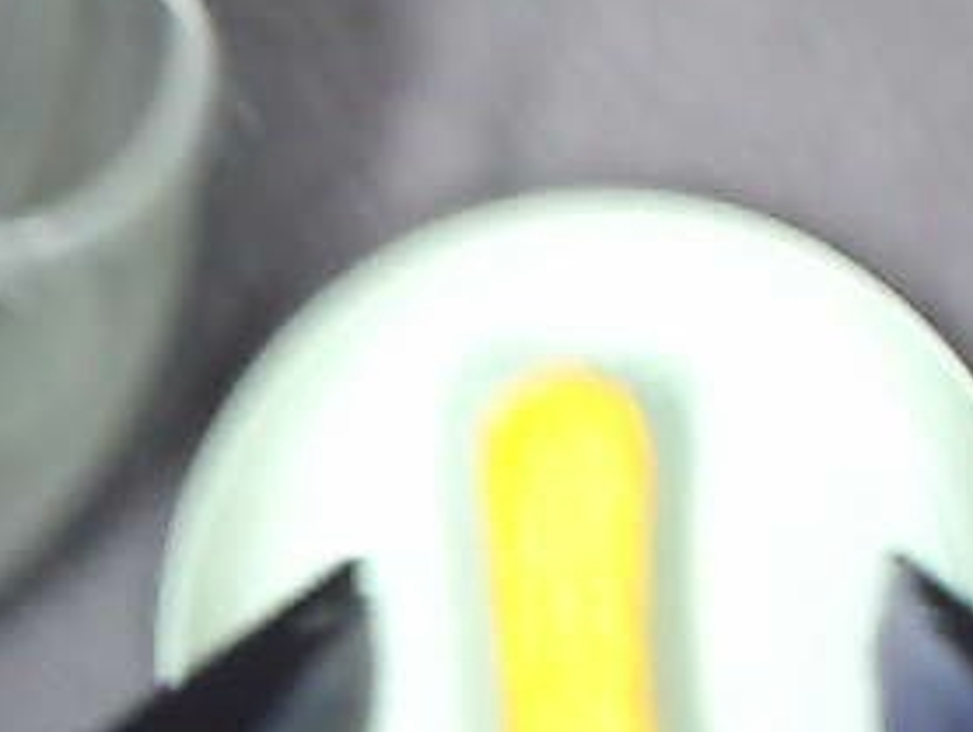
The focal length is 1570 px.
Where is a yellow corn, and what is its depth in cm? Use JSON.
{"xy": [568, 471], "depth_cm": 34.8}
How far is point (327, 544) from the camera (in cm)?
37.8
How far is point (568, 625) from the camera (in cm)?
33.8
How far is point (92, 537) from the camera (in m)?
0.389
